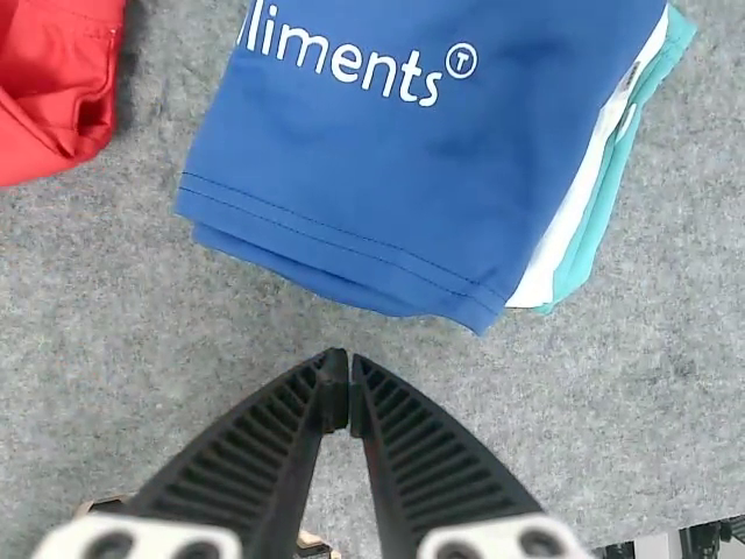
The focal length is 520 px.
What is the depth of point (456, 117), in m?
0.203
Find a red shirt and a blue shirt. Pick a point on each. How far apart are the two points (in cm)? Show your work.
Red shirt: at (52, 82), depth ≈ 21.0 cm
Blue shirt: at (442, 153), depth ≈ 20.4 cm
Difference across the image ≈ 15.8 cm
Depth difference = 21.0 - 20.4 = 0.6 cm
Straight-line distance = √(difference across the image² + depth difference²) = √(15.8² + 0.6²) = 15.8 cm
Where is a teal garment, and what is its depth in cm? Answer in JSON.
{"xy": [605, 175], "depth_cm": 23.5}
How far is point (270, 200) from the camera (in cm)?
20.5
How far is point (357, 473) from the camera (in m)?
0.280
